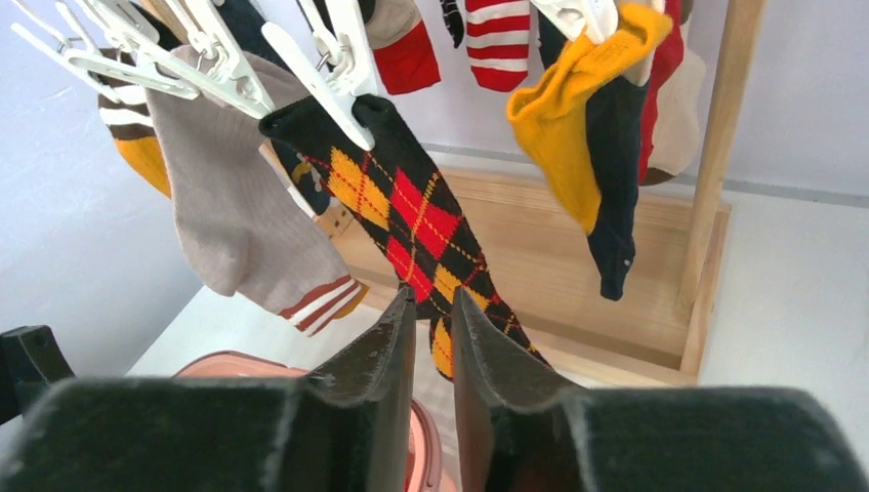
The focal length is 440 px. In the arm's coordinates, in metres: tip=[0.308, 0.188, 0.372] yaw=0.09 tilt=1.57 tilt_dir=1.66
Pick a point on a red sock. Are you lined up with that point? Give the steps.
Red sock: at (499, 55)
Going straight down, the gripper lands: below the image
Offset right in the image: about 0.031 m
Offset up in the image: about 0.415 m
Image right, in the arm's axes = (cos(yaw), sin(yaw)) = (cos(0.09), sin(0.09)) = (0.996, 0.090)
Image up, in the arm's axes = (-sin(yaw), cos(yaw)) = (-0.090, 0.996)
Move = offset right * image right + offset up * image up = 0.031 * (0.996, 0.090) + 0.415 * (-0.090, 0.996) = (-0.006, 0.416) m
Goal = tip + move = (0.308, 0.188) + (-0.006, 0.416) = (0.302, 0.604) m
Length of the move = sqrt((-0.006)^2 + 0.416^2) = 0.416 m
Lined up (within 0.02 m)? 0.416 >= 0.02, so no
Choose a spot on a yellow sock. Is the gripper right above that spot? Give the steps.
Yellow sock: at (547, 107)
Going straight down, the gripper lands: below the image
Offset right in the image: about 0.050 m
Offset up in the image: about 0.059 m
Image right, in the arm's axes = (cos(yaw), sin(yaw)) = (cos(0.09), sin(0.09)) = (0.996, 0.090)
Image up, in the arm's axes = (-sin(yaw), cos(yaw)) = (-0.090, 0.996)
Move = offset right * image right + offset up * image up = 0.050 * (0.996, 0.090) + 0.059 * (-0.090, 0.996) = (0.044, 0.063) m
Goal = tip + move = (0.308, 0.188) + (0.044, 0.063) = (0.352, 0.251) m
Length of the move = sqrt(0.044^2 + 0.063^2) = 0.077 m
Lined up (within 0.02 m)? 0.077 >= 0.02, so no
